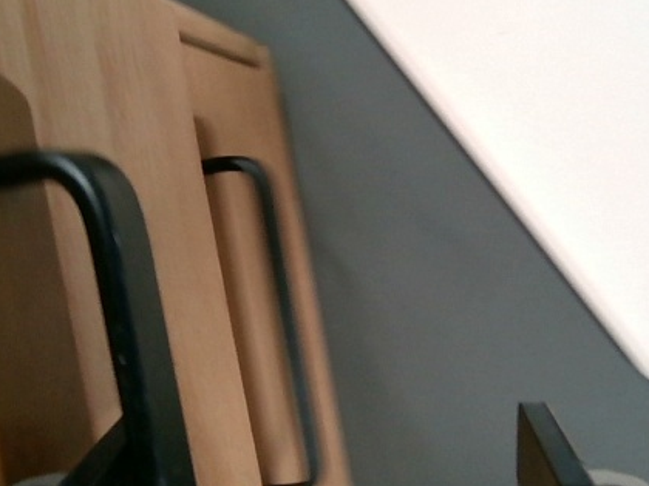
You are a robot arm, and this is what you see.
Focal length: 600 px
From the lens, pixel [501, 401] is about 389 millimeters away.
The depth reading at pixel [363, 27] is 377 millimeters.
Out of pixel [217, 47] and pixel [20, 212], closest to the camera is pixel [20, 212].
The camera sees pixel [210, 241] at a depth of 243 millimeters.
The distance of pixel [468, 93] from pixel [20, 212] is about 275 millimeters.
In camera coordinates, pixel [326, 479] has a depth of 386 millimeters.
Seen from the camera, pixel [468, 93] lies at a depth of 363 millimeters.
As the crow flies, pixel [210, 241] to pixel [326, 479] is 212 millimeters.
